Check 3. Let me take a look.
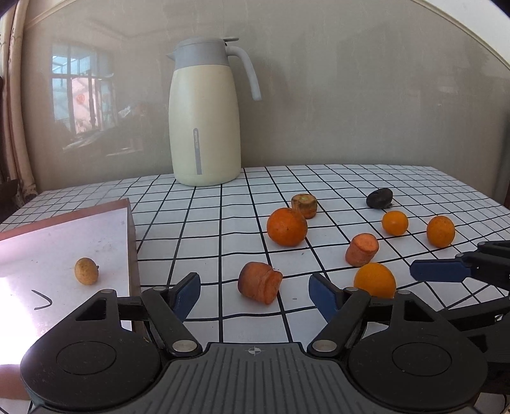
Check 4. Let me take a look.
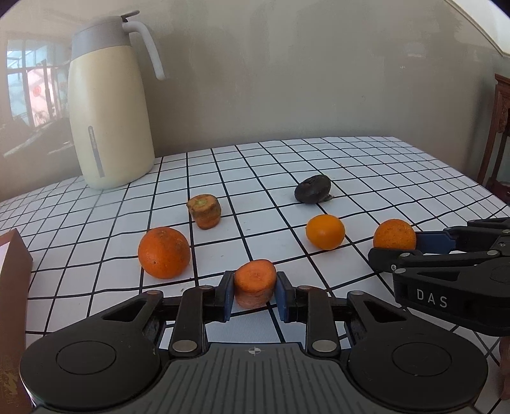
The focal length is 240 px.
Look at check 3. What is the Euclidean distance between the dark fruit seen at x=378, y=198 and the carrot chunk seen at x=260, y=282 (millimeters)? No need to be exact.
238 mm
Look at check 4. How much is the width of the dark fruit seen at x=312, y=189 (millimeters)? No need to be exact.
The dark fruit seen at x=312, y=189: about 30 mm.
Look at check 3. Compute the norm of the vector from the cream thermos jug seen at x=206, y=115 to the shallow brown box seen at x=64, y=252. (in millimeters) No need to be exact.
Looks like 293 mm.
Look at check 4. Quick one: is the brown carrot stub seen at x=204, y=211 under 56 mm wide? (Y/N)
Y
